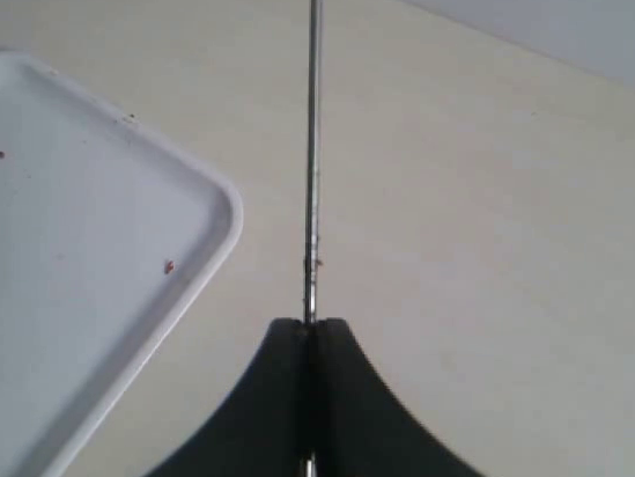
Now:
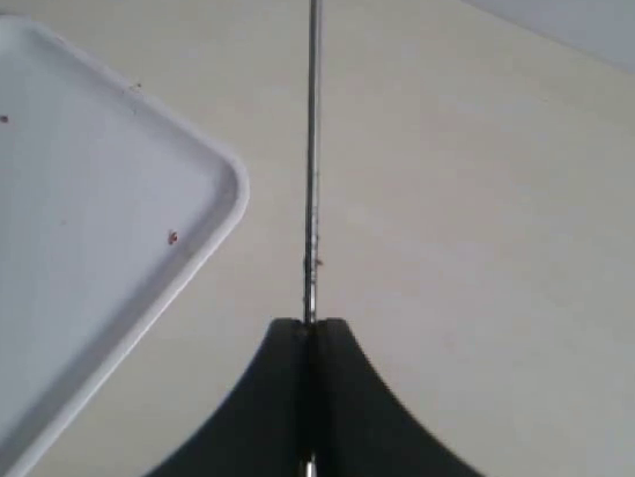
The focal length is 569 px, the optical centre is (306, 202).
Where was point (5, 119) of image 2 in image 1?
[1, 155]
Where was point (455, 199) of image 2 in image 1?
[449, 217]
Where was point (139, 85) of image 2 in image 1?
[132, 115]
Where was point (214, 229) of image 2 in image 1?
[210, 256]
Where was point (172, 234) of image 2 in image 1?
[169, 263]
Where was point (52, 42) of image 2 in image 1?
[46, 76]
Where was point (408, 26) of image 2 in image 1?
[396, 46]
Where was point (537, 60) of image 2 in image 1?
[525, 75]
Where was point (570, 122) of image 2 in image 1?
[561, 135]
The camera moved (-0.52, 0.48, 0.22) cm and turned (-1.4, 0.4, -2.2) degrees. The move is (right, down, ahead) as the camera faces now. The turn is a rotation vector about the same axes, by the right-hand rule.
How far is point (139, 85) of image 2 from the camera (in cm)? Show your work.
Same point in image 1: (132, 115)
Lens distortion: small
Without the rotation = (132, 115) rotated by (1.4, -0.4, 2.2) degrees = (131, 94)
Disparity in y = 94 - 85 = 9 px, too small to triangulate
Estimated depth ≈ 32.4 cm
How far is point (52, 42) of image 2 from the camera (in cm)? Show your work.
Same point in image 1: (46, 76)
Lens distortion: small
Without the rotation = (46, 76) rotated by (1.4, -0.4, 2.2) degrees = (45, 51)
Disparity in y = 51 - 42 = 9 px, too small to triangulate
Estimated depth ≈ 32.8 cm
